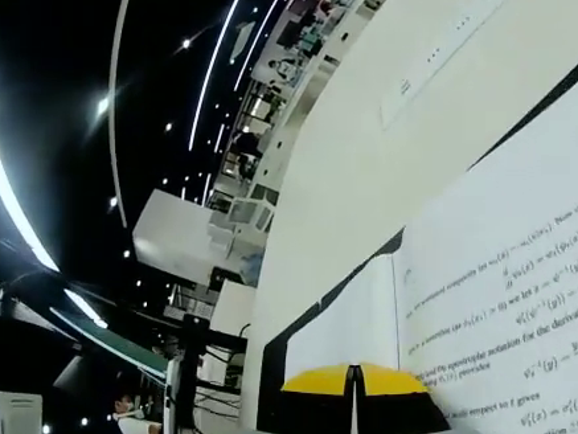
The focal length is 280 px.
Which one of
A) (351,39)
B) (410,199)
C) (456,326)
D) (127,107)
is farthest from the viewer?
(127,107)

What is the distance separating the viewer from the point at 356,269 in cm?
19.1

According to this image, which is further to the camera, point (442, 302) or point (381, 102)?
point (381, 102)

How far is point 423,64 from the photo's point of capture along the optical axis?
0.20 metres

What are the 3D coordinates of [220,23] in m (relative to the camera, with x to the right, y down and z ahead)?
(-1.430, -3.461, 4.047)

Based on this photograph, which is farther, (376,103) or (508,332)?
(376,103)

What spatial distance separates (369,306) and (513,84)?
145 millimetres

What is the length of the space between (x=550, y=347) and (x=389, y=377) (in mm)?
59

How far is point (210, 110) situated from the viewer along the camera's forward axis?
5.48 meters

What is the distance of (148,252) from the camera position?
14.176ft

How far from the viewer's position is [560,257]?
50mm

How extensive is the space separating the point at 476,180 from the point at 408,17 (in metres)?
0.36

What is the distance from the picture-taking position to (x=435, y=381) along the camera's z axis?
77 mm

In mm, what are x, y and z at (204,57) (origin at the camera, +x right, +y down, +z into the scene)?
(-1665, -2864, 4319)

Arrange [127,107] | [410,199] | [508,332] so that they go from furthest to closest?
[127,107] → [410,199] → [508,332]

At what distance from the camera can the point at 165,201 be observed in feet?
14.93

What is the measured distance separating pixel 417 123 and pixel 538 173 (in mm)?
127

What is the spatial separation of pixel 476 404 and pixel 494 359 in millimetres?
16

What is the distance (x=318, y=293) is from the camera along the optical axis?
0.801ft

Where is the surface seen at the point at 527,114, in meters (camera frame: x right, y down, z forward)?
(0.097, -0.048, 0.080)

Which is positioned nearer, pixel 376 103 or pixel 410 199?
pixel 410 199

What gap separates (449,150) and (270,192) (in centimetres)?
306.3

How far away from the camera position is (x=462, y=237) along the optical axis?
0.304ft
